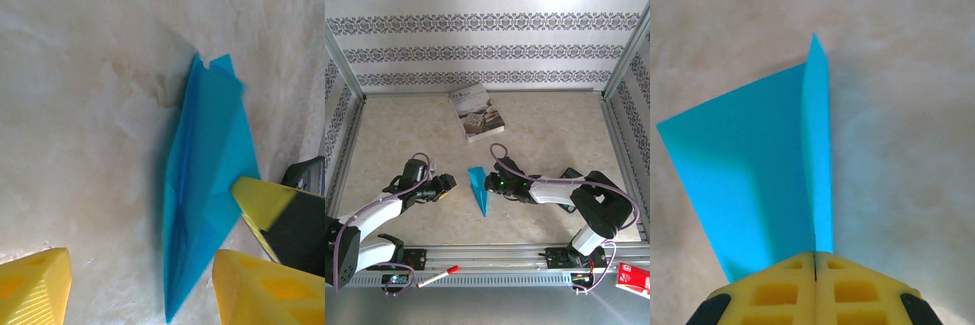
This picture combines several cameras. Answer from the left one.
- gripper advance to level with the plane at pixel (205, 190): 88 mm
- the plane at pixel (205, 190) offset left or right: Right 44 mm
